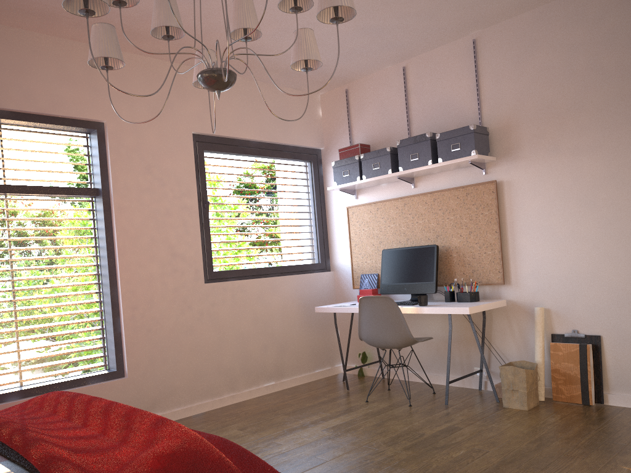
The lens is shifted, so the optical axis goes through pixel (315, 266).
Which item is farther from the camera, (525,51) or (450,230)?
(450,230)

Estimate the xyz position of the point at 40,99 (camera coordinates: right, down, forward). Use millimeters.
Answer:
(-1905, -1160, 3787)

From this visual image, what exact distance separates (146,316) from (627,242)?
351 centimetres

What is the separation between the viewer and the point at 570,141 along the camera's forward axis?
12.9 ft

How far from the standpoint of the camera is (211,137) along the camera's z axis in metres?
4.80

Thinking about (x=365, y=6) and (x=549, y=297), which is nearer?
(x=365, y=6)

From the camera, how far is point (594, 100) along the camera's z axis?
379 centimetres

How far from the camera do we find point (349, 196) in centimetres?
549

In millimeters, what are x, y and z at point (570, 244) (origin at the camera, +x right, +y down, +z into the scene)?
(1857, -158, 3967)

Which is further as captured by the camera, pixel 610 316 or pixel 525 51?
pixel 525 51

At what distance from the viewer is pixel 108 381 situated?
4.02m

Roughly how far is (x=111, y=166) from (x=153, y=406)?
6.12 feet

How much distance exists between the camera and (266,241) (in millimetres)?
5201

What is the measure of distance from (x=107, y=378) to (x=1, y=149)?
5.81 ft

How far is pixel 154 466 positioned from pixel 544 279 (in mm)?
3342

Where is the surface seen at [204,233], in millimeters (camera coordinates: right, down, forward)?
(-954, -288, 4705)

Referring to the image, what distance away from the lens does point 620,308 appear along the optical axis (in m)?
3.75

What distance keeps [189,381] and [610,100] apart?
3.76 meters

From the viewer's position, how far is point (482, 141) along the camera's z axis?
4.23 m

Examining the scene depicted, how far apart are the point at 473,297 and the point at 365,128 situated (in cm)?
201

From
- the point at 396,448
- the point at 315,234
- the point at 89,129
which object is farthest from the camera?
the point at 315,234

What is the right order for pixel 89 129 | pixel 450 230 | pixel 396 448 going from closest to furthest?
pixel 396 448
pixel 89 129
pixel 450 230

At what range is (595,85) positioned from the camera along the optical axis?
3780mm
